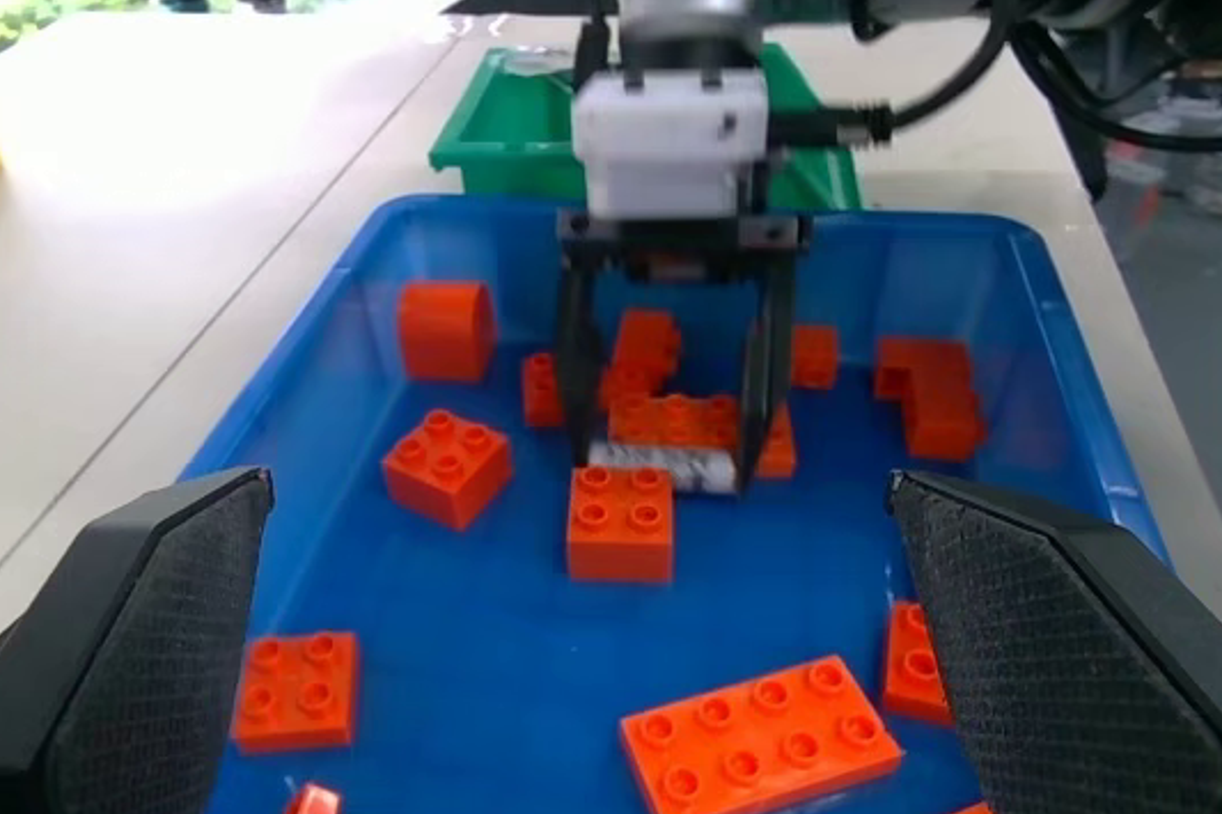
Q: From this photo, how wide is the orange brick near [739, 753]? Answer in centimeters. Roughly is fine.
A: Close to 3 cm.
